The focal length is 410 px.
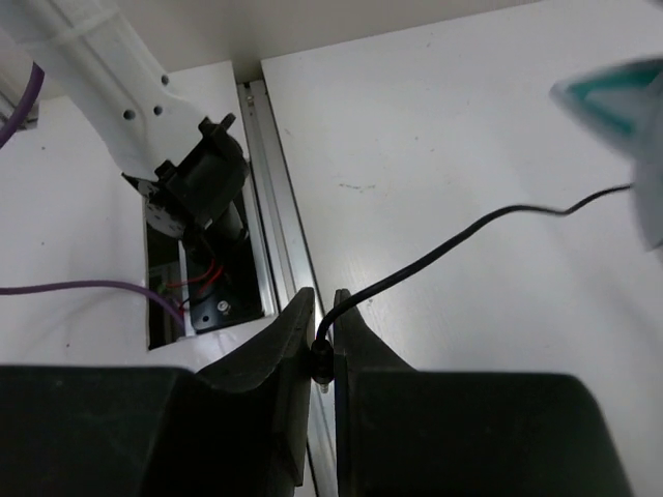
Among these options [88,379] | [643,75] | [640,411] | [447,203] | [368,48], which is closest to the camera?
[88,379]

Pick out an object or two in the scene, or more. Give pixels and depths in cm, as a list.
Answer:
- rail (269, 207): 46.1 cm

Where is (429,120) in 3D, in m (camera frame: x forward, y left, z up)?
(0.508, -0.111, 0.157)

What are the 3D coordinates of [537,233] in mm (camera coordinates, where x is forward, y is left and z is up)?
(421, -204, 13)

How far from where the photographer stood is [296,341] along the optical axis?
9.4 centimetres

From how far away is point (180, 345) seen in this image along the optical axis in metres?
0.380

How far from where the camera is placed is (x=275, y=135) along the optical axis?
51.8cm

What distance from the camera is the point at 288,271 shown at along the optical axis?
1.368 feet

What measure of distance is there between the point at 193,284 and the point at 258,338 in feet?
1.109

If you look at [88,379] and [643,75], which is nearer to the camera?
[88,379]

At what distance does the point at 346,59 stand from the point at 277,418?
0.599 meters

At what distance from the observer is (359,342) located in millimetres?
93

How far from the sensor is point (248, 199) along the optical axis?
462 mm

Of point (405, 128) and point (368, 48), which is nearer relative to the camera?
point (405, 128)

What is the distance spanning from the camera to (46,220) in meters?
0.462

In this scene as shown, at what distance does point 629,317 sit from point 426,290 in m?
0.187

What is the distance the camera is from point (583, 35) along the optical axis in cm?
57.5

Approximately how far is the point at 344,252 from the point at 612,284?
0.864ft
